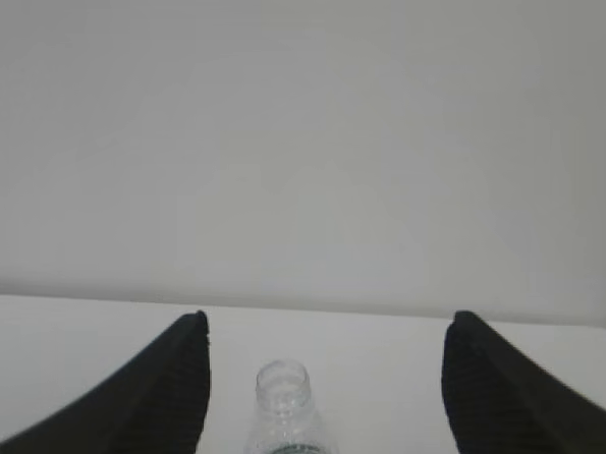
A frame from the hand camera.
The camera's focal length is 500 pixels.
Using the gripper's own axes, the move from the fingertips to the bottle at (290, 452) is 18 millimeters left, 169 millimeters down and 113 millimeters forward.
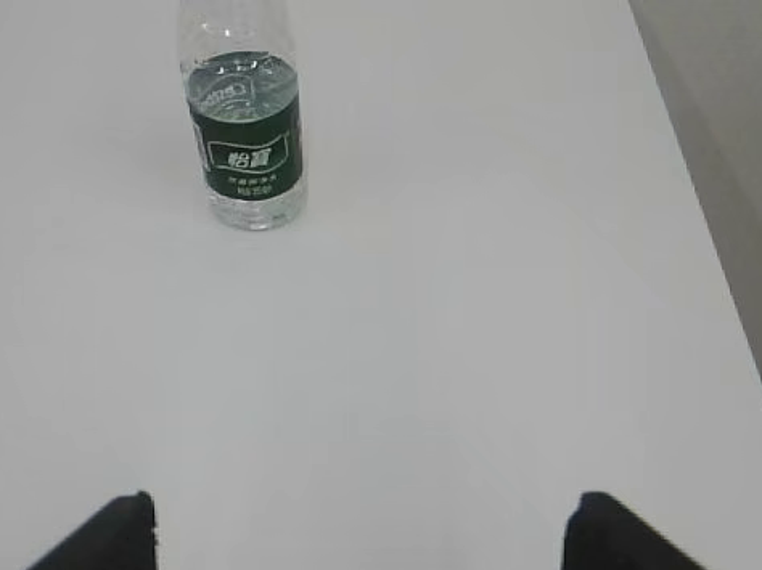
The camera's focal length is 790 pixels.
Using the gripper's own axes, the move from the fingertips to the bottle at (237, 52) is 51 millimeters left, 49 millimeters up and 309 millimeters forward.
